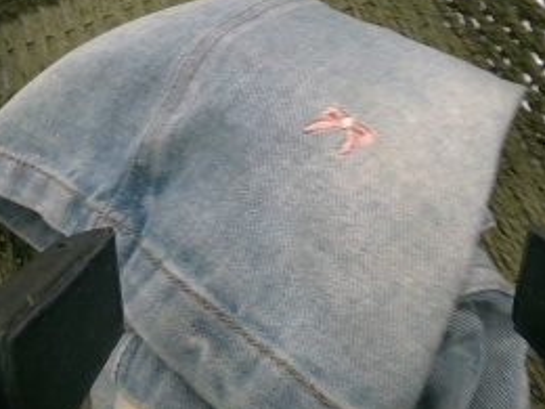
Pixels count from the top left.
Depth-wise, the spot at (418, 351) or the spot at (172, 42): which comes first? -> The spot at (418, 351).
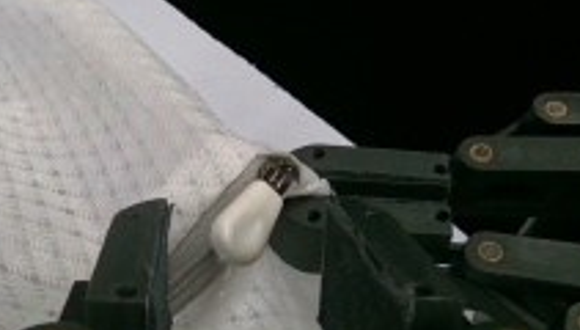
Depth-wise, the spot at (9, 232) or the spot at (279, 130): which comes first? -> The spot at (9, 232).
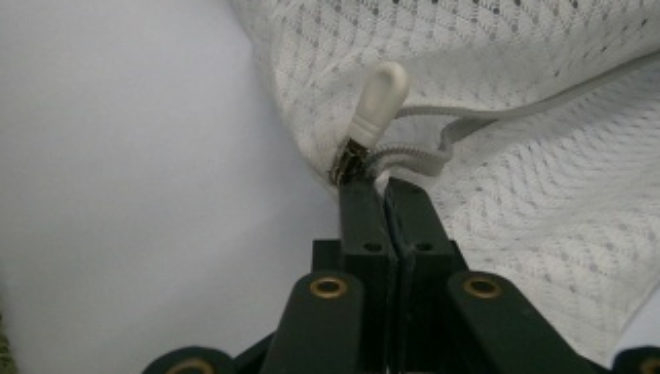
Depth-wise, the spot at (381, 264) or the spot at (194, 134): which comes first? -> The spot at (381, 264).
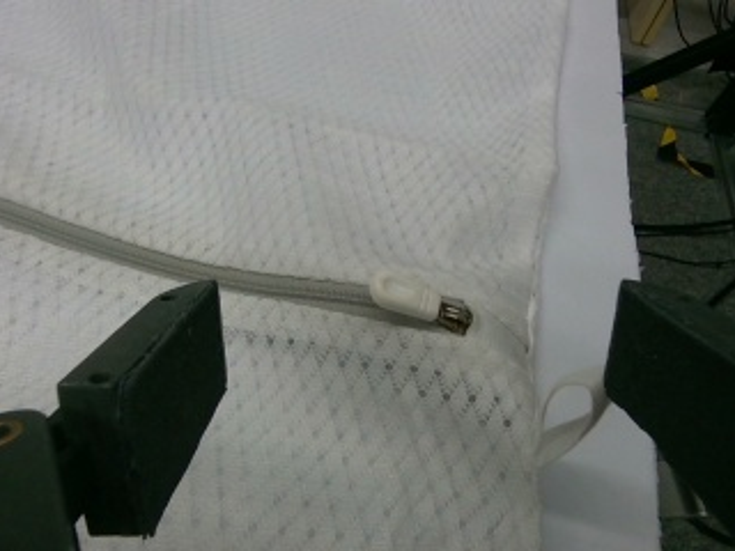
Depth-wise, the spot at (136, 469) or the spot at (692, 143): which comes first? -> The spot at (136, 469).
